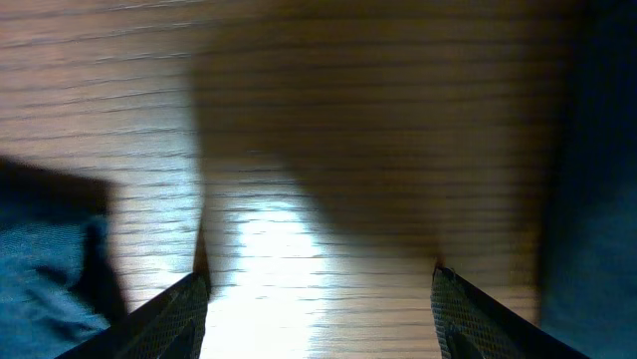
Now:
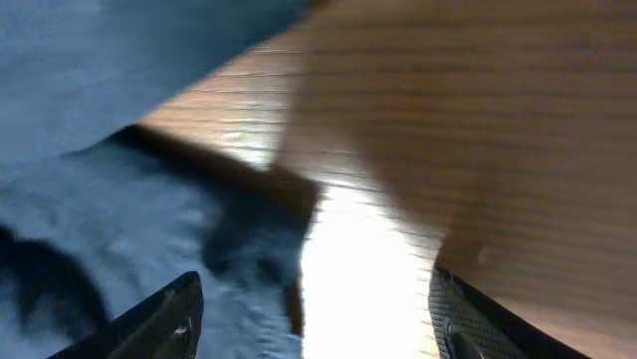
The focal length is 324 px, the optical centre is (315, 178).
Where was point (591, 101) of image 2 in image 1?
[336, 46]
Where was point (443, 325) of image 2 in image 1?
on the gripper
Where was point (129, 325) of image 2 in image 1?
on the gripper
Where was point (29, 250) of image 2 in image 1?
out of view
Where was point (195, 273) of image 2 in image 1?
on the gripper
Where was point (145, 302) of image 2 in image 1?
on the gripper
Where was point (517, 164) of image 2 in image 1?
[287, 120]
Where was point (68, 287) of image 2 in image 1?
out of view
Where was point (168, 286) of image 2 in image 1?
on the gripper
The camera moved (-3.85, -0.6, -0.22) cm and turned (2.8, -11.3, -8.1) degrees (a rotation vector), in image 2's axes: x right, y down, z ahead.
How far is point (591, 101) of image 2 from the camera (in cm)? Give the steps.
Same point in image 1: (336, 46)
Lens distortion: small
Without the rotation = (336, 46) rotated by (-2.8, 11.3, 8.1) degrees = (419, 68)
Disparity in x = 419 - 591 = -172 px
Pixels from centre = 419 - 315 = 104 px
Depth = (focal length * move right - pixels from centre * move ahead) / disparity = (324 * (-3.85) - 104 * (-0.22)) / (-172) = (-1247.4 - (-22.88)) / (-172) = -1224.52 / (-172) = 7.1 cm
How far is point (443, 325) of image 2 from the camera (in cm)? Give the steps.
Same point in image 1: it moves with the camera, so can't triangulate
Depth ≈ 8.7 cm
